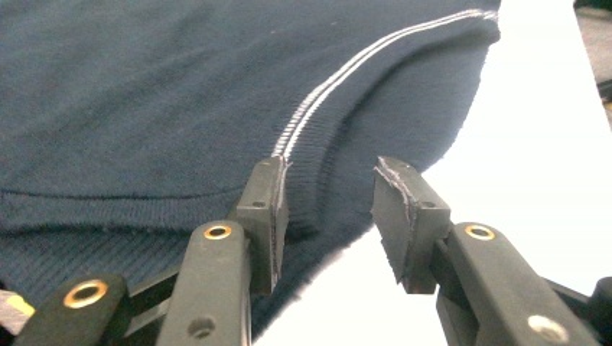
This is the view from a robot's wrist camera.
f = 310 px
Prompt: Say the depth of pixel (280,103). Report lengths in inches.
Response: Maybe 6.8 inches.

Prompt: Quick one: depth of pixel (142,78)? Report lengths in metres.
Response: Looks like 0.195 metres.

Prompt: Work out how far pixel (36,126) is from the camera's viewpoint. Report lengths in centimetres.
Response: It's roughly 17.0 centimetres from the lens.

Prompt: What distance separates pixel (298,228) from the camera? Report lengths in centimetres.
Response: That's 11.2 centimetres.

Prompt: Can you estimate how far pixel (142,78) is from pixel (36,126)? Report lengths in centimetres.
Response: Looks like 6.1 centimetres.

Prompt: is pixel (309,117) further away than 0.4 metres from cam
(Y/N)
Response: N.

